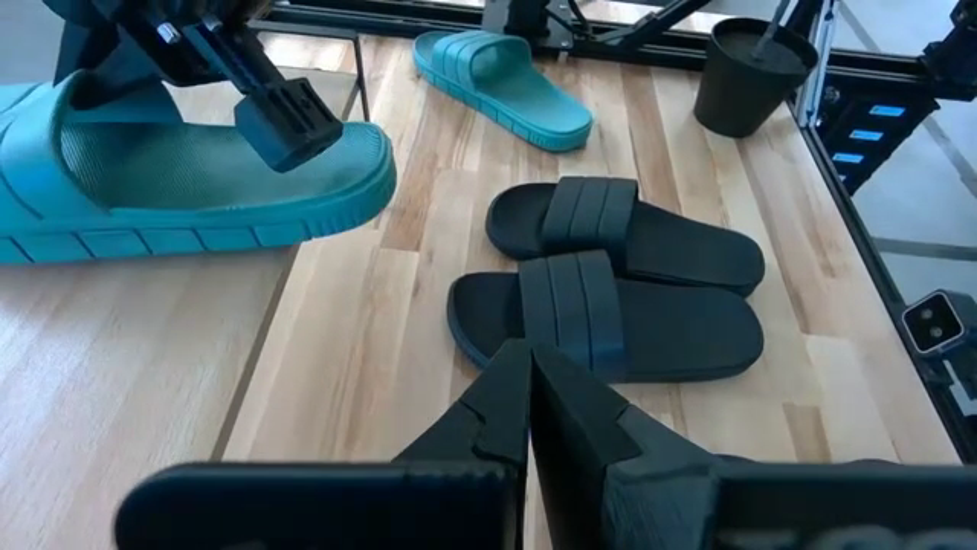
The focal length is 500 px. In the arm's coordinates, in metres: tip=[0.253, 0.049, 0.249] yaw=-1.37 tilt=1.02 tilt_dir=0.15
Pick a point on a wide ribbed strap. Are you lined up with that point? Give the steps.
Wide ribbed strap: pixel (591, 203)
Where the gripper would land if lowered straight down: below the picture
Gap right in the picture: about 0.092 m
Gap up in the picture: about 0.273 m
Picture right, in the arm's axes = (cos(yaw), sin(yaw)) = (cos(-1.37), sin(-1.37)) = (0.199, -0.980)
Picture up, in the arm's axes = (-sin(yaw), cos(yaw)) = (0.980, 0.199)
Move = gap right * picture right + gap up * picture up = 0.092 * (0.199, -0.980) + 0.273 * (0.980, 0.199) = (0.286, -0.036) m
New position = tip + move = (0.253, 0.049) + (0.286, -0.036) = (0.539, 0.013) m
Length of the move = sqrt(0.286^2 + (-0.036)^2) = 0.288 m
Lined up (within 0.02 m)? 0.288 >= 0.02, so no
